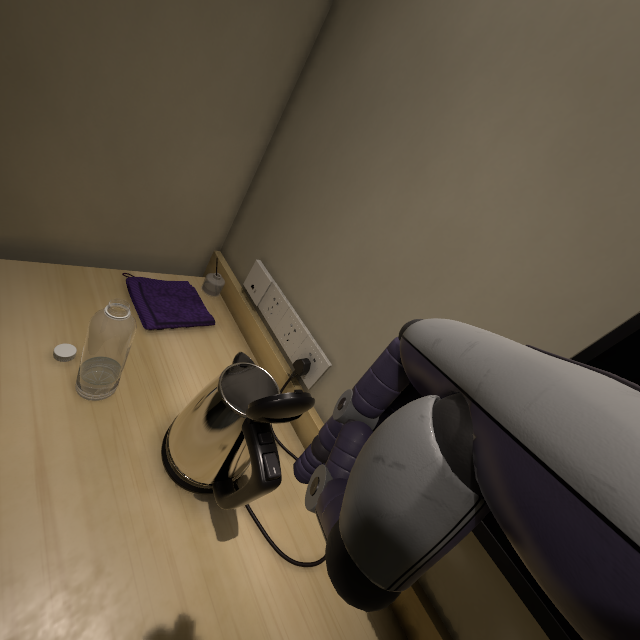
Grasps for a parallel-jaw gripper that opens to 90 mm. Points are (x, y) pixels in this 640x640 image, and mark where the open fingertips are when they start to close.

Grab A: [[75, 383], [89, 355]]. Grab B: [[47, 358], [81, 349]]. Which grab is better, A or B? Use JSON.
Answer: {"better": "B", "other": "misses"}

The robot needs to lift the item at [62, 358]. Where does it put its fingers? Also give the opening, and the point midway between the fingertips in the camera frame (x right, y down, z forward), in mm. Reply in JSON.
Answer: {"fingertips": [[43, 353], [85, 355]], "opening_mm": 56, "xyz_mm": [-441, 59, 522]}

